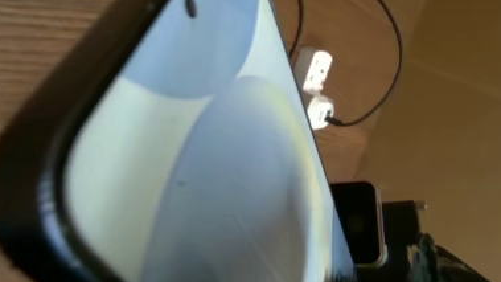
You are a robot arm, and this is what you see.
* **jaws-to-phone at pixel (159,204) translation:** left: 2 cm, up: 4 cm and back: 3 cm
